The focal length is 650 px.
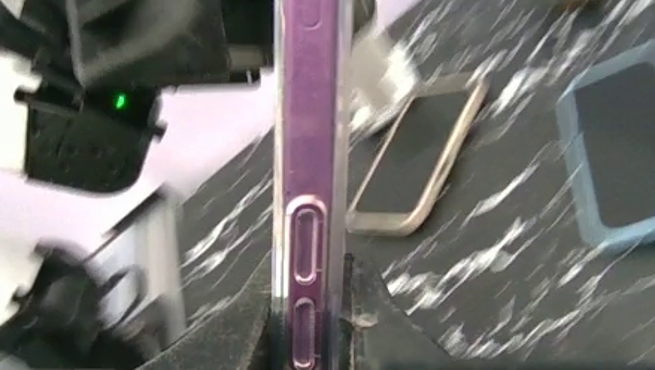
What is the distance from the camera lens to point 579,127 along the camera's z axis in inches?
17.08

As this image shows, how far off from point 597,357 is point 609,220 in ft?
0.270

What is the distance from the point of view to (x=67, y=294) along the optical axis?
49.9cm

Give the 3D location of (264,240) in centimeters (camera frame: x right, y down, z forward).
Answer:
(-5.8, 5.2, 60.8)

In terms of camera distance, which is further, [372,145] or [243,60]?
[372,145]

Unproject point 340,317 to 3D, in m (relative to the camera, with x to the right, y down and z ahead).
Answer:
(0.002, 0.020, 0.100)

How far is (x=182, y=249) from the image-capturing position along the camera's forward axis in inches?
27.44

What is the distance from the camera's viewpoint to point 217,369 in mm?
80

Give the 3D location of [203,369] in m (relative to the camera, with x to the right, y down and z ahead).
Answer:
(-0.015, 0.023, 0.080)

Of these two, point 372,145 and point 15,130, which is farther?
point 372,145

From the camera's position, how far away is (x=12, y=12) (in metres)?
0.334

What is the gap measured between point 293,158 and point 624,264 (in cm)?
31.9

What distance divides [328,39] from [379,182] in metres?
0.447

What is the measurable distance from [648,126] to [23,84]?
37.0 cm

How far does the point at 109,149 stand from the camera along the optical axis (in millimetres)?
374

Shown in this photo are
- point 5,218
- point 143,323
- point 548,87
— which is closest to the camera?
point 548,87

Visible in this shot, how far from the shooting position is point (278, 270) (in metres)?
0.098

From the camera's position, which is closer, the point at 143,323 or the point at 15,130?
the point at 15,130

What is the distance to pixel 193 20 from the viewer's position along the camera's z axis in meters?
0.205

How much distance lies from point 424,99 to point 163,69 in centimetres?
36.5

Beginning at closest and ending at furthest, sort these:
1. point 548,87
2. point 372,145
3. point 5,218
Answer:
point 548,87
point 372,145
point 5,218

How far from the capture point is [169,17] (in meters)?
0.214

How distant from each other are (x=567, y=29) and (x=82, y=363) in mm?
478
